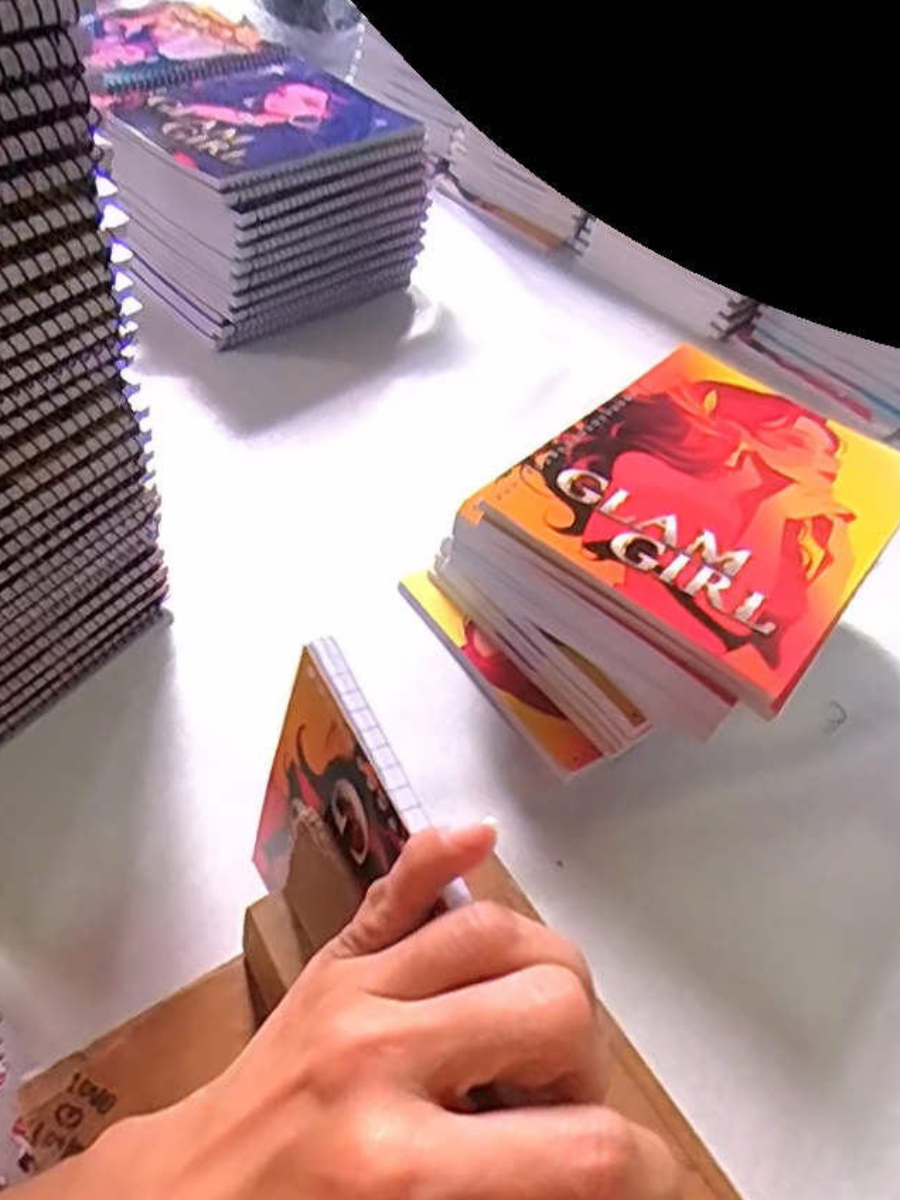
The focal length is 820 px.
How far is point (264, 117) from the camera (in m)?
0.584
